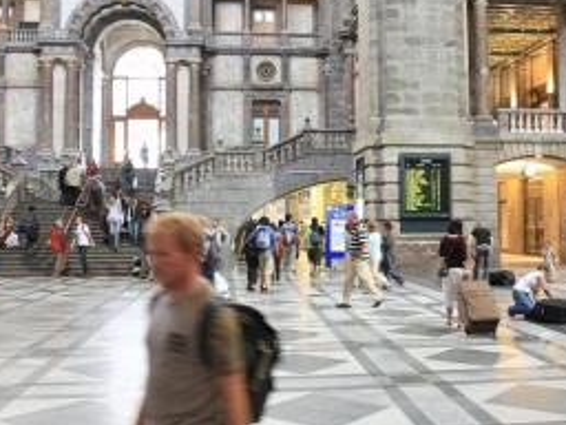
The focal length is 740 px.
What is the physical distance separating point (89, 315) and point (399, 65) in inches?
453

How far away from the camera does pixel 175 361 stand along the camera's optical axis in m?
2.71

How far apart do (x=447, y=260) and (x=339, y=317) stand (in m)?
2.19

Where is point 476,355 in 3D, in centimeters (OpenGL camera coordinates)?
(226, -164, -864)

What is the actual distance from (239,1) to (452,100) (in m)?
17.6

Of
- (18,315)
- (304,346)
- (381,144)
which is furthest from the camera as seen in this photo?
(381,144)

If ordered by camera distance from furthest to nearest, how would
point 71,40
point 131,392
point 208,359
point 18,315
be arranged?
point 71,40
point 18,315
point 131,392
point 208,359

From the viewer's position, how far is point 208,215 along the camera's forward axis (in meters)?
22.0

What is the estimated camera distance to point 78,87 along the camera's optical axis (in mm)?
32788

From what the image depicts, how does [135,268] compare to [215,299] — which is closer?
[215,299]

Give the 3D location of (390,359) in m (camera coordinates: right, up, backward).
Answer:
(1.24, -1.66, -8.54)

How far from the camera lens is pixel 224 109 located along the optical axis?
3419 centimetres

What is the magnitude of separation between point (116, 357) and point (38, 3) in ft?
98.0

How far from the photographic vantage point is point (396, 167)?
20.1m

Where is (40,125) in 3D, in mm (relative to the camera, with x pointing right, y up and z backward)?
(-10328, 3821, -32552)

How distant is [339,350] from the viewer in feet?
30.0

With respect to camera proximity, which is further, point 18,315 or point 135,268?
point 135,268

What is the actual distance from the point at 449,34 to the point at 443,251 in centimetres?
1158

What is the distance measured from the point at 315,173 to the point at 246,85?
12.2m

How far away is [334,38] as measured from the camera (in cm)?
3357

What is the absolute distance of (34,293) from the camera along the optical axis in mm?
16370

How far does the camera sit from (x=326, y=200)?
3135cm
